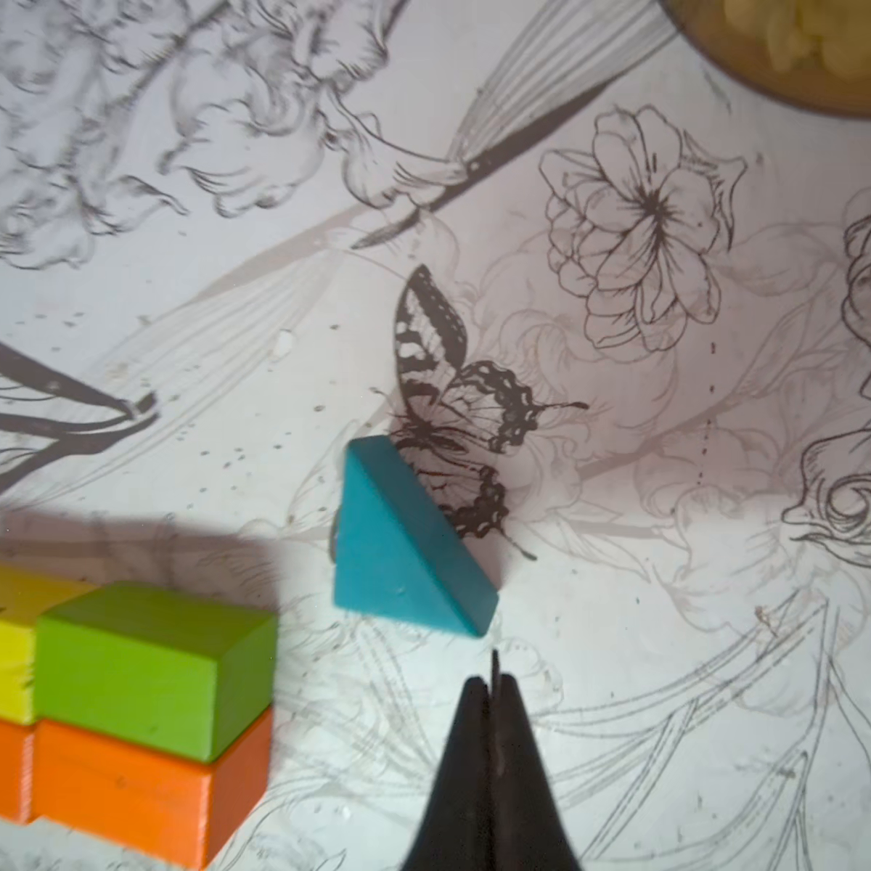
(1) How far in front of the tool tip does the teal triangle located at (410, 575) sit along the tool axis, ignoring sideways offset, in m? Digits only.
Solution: 0.032
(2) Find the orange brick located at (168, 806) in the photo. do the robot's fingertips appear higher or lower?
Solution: higher
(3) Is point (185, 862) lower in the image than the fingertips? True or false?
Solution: true
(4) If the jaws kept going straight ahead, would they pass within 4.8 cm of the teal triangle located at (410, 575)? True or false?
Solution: true
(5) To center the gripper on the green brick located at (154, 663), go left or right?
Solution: left
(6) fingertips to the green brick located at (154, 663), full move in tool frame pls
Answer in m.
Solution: left by 0.096, then down by 0.030, then forward by 0.033
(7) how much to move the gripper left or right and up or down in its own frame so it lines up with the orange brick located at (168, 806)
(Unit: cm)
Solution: left by 9.2, then down by 6.5
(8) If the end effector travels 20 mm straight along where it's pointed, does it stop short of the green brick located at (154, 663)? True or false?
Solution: true
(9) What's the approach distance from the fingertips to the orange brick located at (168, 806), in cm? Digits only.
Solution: 1.6
